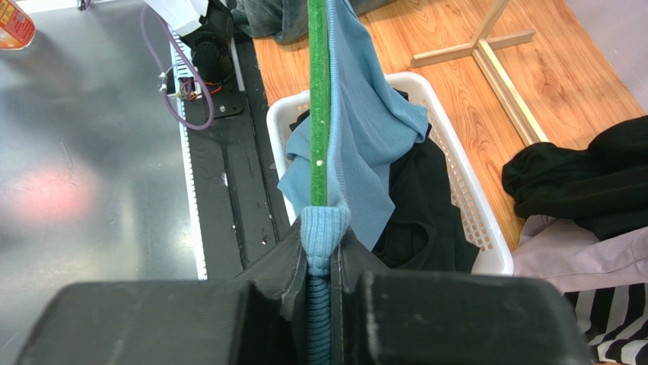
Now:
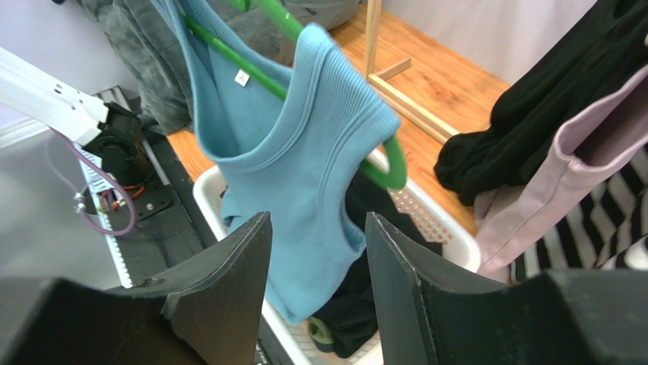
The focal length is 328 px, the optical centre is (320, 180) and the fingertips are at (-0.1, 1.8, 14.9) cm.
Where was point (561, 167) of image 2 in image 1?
[644, 254]
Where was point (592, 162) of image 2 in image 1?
out of view
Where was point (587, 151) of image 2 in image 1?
out of view
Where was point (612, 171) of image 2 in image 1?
out of view
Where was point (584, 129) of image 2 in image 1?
out of view
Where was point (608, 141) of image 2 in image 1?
out of view
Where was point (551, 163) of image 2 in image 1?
[636, 244]
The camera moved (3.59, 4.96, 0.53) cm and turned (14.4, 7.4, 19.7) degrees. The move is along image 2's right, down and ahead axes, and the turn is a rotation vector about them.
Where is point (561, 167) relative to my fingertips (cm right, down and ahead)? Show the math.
Match in image 1: (644, 254)
Lens distortion: small
Corrected for the turn = (644, 254) rotated by (-14.4, -7.4, -19.7) degrees = (600, 228)
Disparity in y = 228 - 167 = 61 px
Pixels from centre = 228 - 180 = 48 px
Depth = (focal length * move down - pixels from centre * move ahead) / disparity = (328 * 4.96 - 48 * 0.53) / 61 = (1626.88 - 25.44) / 61 = 1601.44 / 61 = 26.3 cm
Right of the camera ~ 19.6 cm
Down from the camera ~ -1.0 cm
From the fingertips = (right, down, depth) - fingertips = (19.6, -1.0, 26.3) - (-0.1, 1.8, 14.9) = (19.7, -2.8, 11.4) cm
Between the fingers? no
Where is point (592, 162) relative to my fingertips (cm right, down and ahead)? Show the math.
Match in image 1: out of view, so can't triangulate
Depth by eye ~ 25.8 cm
Right of the camera ~ 21.7 cm
Down from the camera ~ -1.4 cm
From the fingertips = (right, down, depth) - fingertips = (21.7, -1.4, 25.8) - (-0.1, 1.8, 14.9) = (21.8, -3.2, 10.9) cm
Between the fingers? no
